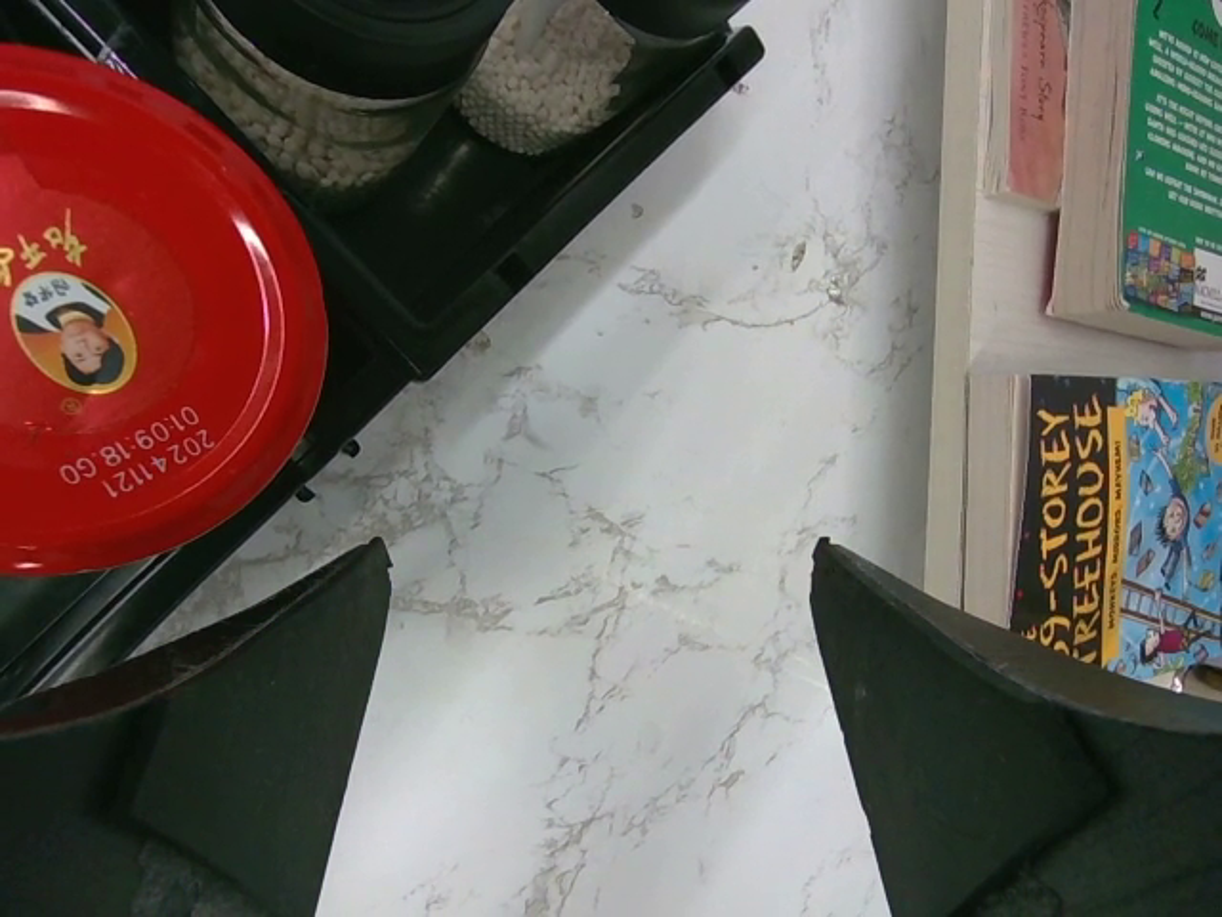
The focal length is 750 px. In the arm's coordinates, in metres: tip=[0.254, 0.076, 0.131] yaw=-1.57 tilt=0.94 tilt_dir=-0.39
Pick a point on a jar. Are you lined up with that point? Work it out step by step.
Jar: at (337, 86)
Spot straight below the gripper: (438, 514)
Offset right in the picture ~ -0.046 m
Offset up in the picture ~ 0.094 m
Picture right, in the arm's axes = (cos(yaw), sin(yaw)) = (cos(-1.57), sin(-1.57)) = (0.001, -1.000)
Picture up, in the arm's axes = (-sin(yaw), cos(yaw)) = (1.000, 0.001)
Move = offset right * picture right + offset up * picture up = -0.046 * (0.001, -1.000) + 0.094 * (1.000, 0.001) = (0.094, 0.046) m
Target = tip + move = (0.254, 0.076) + (0.094, 0.046) = (0.348, 0.122) m
Distance to move = sqrt(0.094**2 + 0.046**2) = 0.105 m
Lined up (within 0.02 m)? 0.105 >= 0.02, so no
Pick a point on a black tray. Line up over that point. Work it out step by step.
Black tray: at (426, 262)
Spot straight below the gripper: (438, 514)
Offset right in the picture ~ -0.005 m
Offset up in the picture ~ 0.084 m
Picture right, in the arm's axes = (cos(yaw), sin(yaw)) = (cos(-1.57), sin(-1.57)) = (0.001, -1.000)
Picture up, in the arm's axes = (-sin(yaw), cos(yaw)) = (1.000, 0.001)
Move = offset right * picture right + offset up * picture up = -0.005 * (0.001, -1.000) + 0.084 * (1.000, 0.001) = (0.084, 0.005) m
Target = tip + move = (0.254, 0.076) + (0.084, 0.005) = (0.338, 0.081) m
Distance to move = sqrt(0.084**2 + 0.005**2) = 0.084 m
Lined up to begin with (within 0.02 m)? 0.084 >= 0.02, so no
